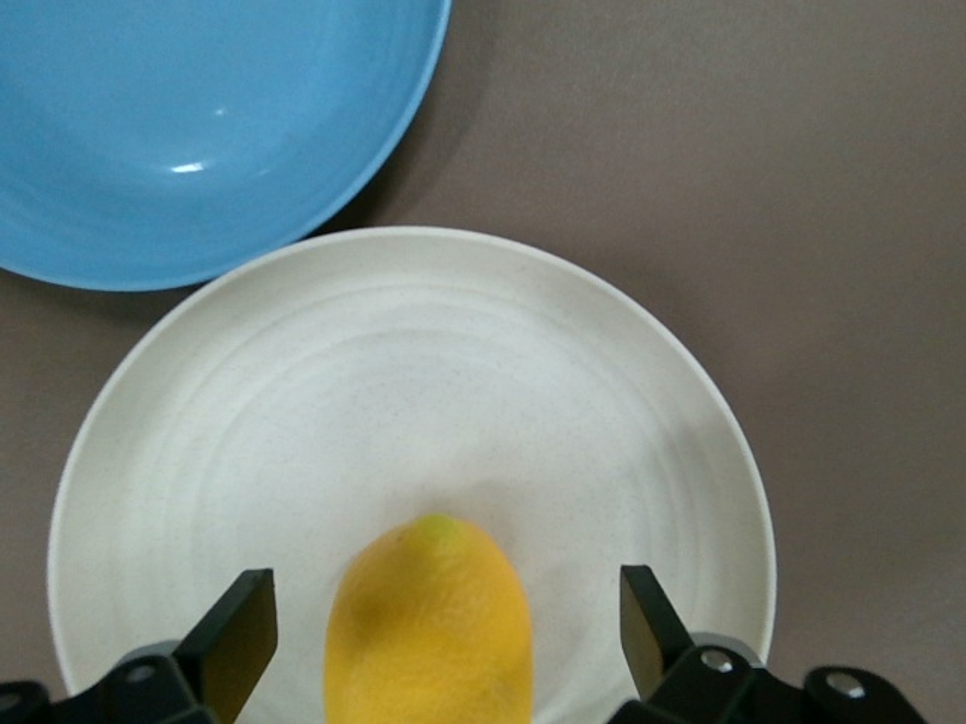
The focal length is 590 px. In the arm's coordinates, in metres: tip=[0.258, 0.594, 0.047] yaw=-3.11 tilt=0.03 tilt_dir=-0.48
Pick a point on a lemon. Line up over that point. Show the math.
Lemon: at (430, 634)
Where the gripper would land: (448, 576)
Gap right in the picture ≈ -0.003 m
Gap up in the picture ≈ -0.010 m
Picture right, in the arm's axes = (cos(yaw), sin(yaw)) = (cos(-3.11), sin(-3.11)) = (-1.000, -0.032)
Picture up, in the arm's axes = (-sin(yaw), cos(yaw)) = (0.032, -1.000)
Move = gap right × picture right + gap up × picture up = -0.003 × (-1.000, -0.032) + (-0.010) × (0.032, -1.000) = (0.003, 0.010) m
Goal = tip + move = (0.258, 0.594) + (0.003, 0.010) = (0.261, 0.604) m
Length of the move = √(0.003² + 0.010²) = 0.010 m
Lined up before moving (within 0.02 m)? 0.010 < 0.02, so yes
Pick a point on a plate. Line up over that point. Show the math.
Plate: at (373, 377)
Where the gripper would land: (448, 576)
Gap right in the picture ≈ -0.026 m
Gap up in the picture ≈ 0.053 m
Picture right, in the arm's axes = (cos(yaw), sin(yaw)) = (cos(-3.11), sin(-3.11)) = (-1.000, -0.032)
Picture up, in the arm's axes = (-sin(yaw), cos(yaw)) = (0.032, -1.000)
Move = gap right × picture right + gap up × picture up = -0.026 × (-1.000, -0.032) + 0.053 × (0.032, -1.000) = (0.028, -0.052) m
Goal = tip + move = (0.258, 0.594) + (0.028, -0.052) = (0.286, 0.542) m
Length of the move = √(0.028² + (-0.052)²) = 0.059 m
Lined up before moving (within 0.02 m)? 0.059 ≥ 0.02, so no
